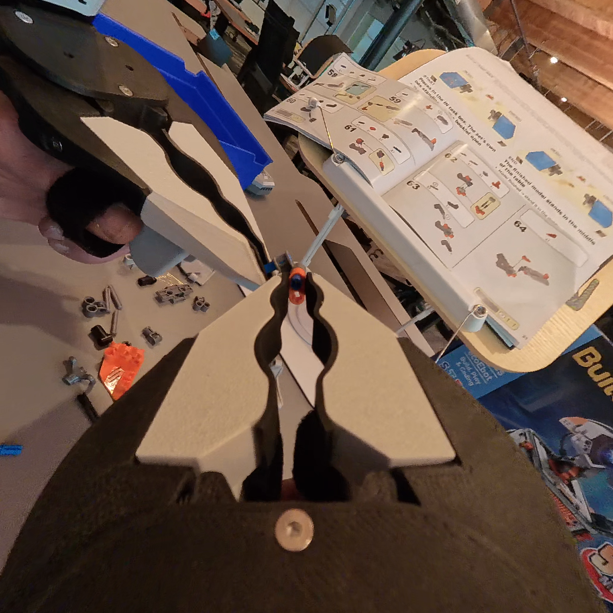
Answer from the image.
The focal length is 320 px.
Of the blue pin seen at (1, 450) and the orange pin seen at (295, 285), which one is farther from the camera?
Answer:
The blue pin
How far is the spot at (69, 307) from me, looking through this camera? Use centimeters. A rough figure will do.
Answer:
24 centimeters
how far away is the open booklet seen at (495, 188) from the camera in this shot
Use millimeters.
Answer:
329 millimeters
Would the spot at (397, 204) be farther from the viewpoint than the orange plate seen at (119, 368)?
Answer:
Yes
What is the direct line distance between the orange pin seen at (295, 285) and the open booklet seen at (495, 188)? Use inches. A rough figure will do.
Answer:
12 inches
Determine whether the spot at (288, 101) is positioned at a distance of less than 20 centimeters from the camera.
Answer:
No
